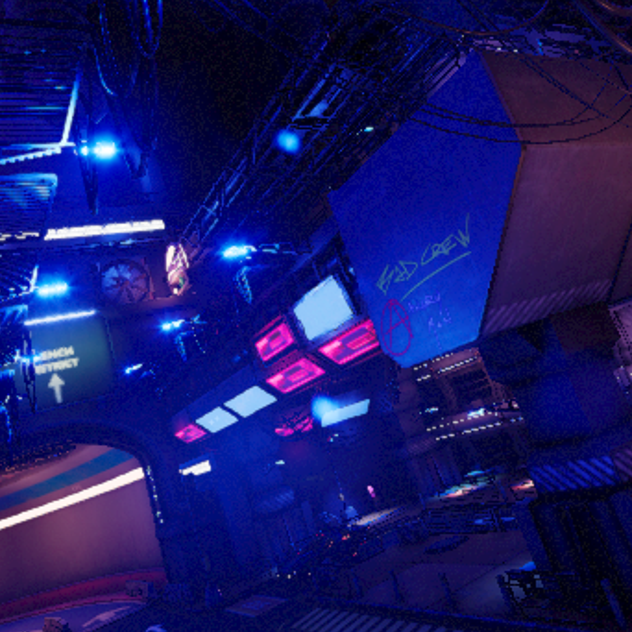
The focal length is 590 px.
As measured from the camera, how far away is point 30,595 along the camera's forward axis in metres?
55.9

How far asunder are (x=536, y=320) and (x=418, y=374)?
104ft

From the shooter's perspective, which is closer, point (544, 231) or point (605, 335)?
point (544, 231)

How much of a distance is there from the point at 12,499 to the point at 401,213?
5457 centimetres

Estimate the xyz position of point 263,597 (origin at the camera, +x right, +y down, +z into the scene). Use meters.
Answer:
(-2.70, 13.95, 31.33)

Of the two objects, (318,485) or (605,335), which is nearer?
(605,335)

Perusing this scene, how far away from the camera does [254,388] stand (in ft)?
91.8

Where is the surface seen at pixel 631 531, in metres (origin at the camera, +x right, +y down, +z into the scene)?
(7.73, 5.19, 15.33)

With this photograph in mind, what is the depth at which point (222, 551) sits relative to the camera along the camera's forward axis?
38550mm

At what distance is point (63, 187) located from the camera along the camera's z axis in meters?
51.9

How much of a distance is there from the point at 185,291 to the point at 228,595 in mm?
19803

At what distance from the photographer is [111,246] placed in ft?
145

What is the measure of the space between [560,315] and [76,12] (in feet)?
137

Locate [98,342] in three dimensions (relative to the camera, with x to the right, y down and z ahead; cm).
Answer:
(-1416, 155, 3854)

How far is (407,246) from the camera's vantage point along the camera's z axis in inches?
658

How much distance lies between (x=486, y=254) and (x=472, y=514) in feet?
78.4

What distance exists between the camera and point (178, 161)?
64.0m

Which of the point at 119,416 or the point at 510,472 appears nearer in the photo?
the point at 119,416

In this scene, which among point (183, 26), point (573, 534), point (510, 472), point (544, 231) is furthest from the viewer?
point (183, 26)

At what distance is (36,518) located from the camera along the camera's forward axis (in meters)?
56.8

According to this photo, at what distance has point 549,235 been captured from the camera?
15161 mm

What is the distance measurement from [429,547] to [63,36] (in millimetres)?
40092

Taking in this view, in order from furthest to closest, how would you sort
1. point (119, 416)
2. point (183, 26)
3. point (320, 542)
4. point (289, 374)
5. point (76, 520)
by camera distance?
point (183, 26), point (76, 520), point (119, 416), point (320, 542), point (289, 374)
